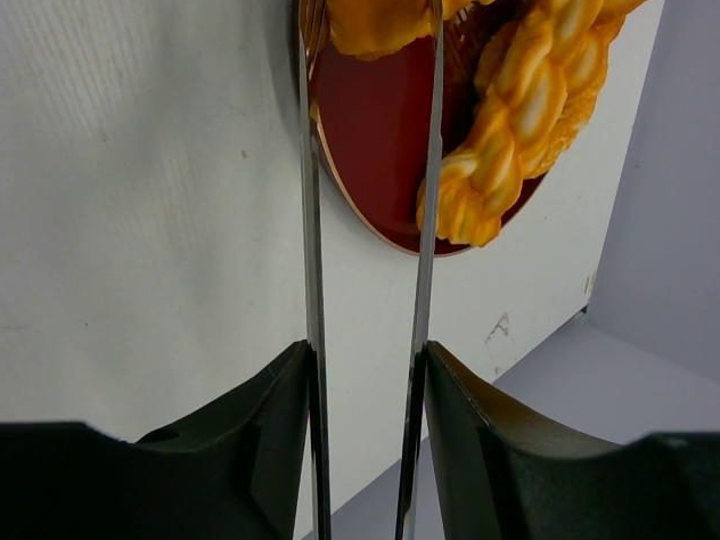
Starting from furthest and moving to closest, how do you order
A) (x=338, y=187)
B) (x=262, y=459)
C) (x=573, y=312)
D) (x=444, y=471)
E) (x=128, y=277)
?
(x=573, y=312), (x=338, y=187), (x=128, y=277), (x=444, y=471), (x=262, y=459)

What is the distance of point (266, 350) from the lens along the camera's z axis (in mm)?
298

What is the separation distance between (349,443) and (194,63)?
327 mm

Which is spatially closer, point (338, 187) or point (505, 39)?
point (338, 187)

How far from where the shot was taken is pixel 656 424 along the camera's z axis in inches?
22.05

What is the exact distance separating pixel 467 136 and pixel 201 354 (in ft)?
0.75

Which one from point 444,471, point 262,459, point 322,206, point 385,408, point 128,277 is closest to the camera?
point 262,459

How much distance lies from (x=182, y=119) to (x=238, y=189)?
46mm

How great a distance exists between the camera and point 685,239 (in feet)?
1.95

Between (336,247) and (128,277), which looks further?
(336,247)

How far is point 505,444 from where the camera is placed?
0.06m

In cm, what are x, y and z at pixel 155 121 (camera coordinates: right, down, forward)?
(-9.3, -6.8, 20.5)

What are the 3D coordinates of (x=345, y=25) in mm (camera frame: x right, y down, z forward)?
(-6, -103, 189)

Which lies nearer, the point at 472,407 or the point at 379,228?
the point at 472,407

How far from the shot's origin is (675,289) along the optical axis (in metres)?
0.63

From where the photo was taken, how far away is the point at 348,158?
0.919 ft

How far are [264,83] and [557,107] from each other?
7.39 inches

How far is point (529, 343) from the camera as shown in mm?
604

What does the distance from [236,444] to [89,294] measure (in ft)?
0.61

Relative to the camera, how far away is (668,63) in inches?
21.38

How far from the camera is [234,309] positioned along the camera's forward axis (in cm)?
27.0

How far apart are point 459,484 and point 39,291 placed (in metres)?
0.20

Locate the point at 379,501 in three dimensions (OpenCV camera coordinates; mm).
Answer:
(22, 253, 482)
